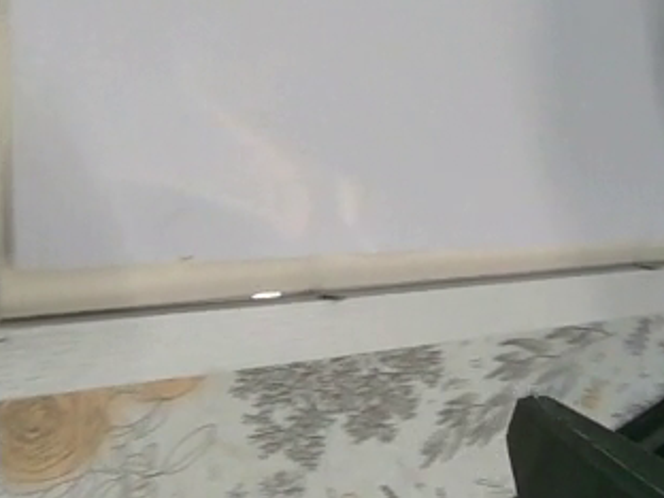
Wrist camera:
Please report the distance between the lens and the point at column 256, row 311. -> Depth: 25.2 cm.
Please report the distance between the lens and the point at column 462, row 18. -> Depth: 31.7 cm.
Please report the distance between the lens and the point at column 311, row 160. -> Depth: 28.6 cm.
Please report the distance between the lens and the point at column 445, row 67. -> Depth: 31.5 cm.
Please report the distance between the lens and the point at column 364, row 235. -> Depth: 29.8 cm.
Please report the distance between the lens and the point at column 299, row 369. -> Depth: 29.4 cm.
